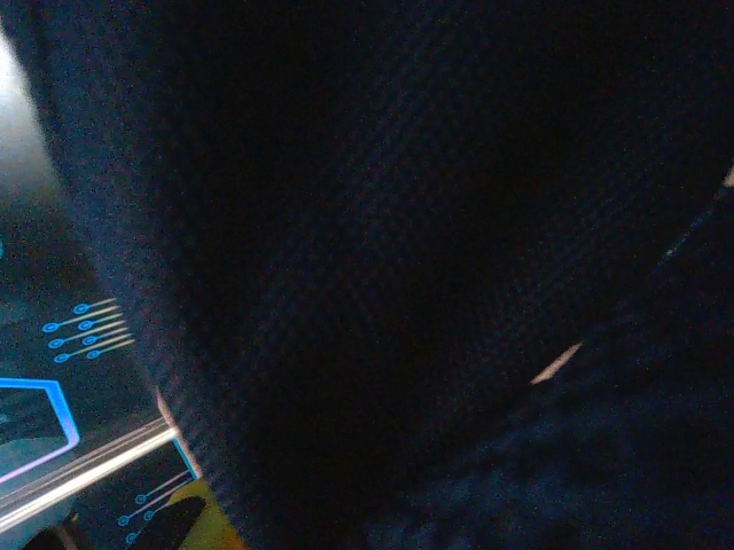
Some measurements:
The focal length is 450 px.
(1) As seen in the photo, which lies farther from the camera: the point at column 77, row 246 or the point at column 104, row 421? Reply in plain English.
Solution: The point at column 104, row 421 sits farther back.
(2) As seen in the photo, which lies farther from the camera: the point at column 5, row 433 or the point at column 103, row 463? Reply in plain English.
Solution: The point at column 103, row 463 sits farther back.
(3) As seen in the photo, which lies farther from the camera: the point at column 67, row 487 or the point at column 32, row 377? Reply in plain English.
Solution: The point at column 67, row 487 sits farther back.
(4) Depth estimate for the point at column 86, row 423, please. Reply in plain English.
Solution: 77.9cm from the camera.
